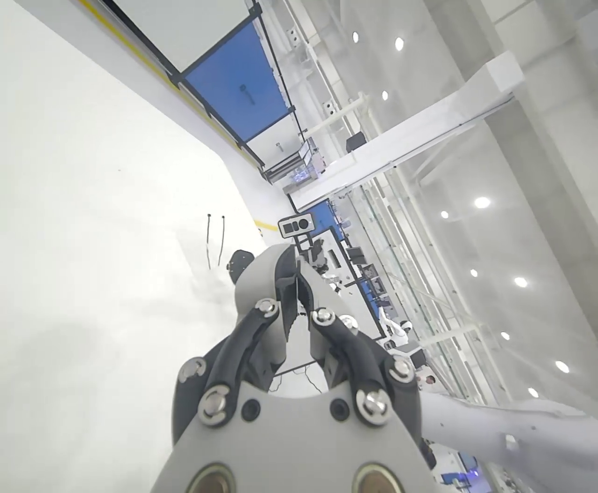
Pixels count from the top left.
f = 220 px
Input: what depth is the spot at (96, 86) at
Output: 317 millimeters
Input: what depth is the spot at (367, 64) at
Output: 3786 millimeters
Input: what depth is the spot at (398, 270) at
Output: 4868 millimeters
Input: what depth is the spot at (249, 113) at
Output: 2607 millimeters
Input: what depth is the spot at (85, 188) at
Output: 240 millimeters
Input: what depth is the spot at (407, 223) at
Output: 4625 millimeters
